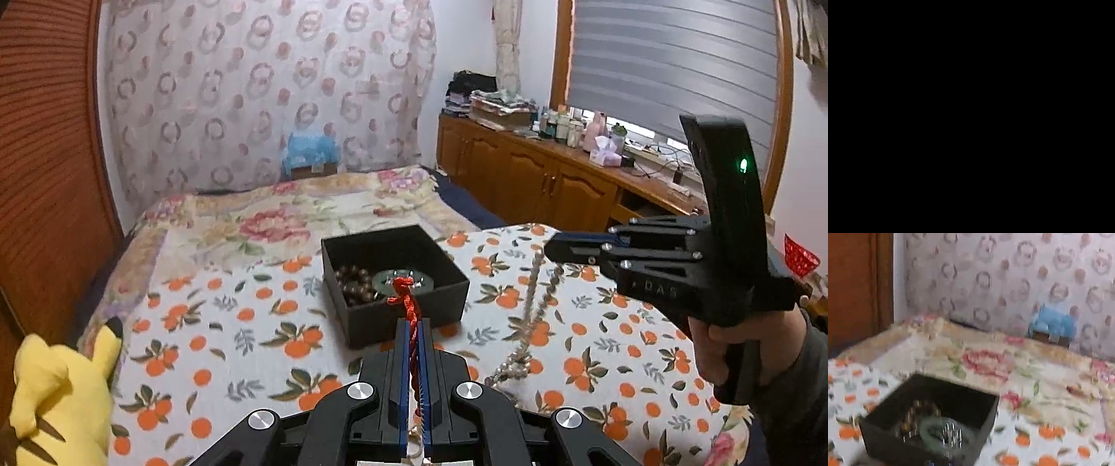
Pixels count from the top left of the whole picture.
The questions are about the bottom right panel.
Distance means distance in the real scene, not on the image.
point x=1049, y=315 distance from point x=842, y=387	1.88 m
which nearer point x=1109, y=234 or point x=1073, y=448	point x=1073, y=448
d(point x=1044, y=250, point x=1073, y=448)	1.90 m
estimated 3D distance, point x=990, y=321 to point x=1109, y=234	1.32 m
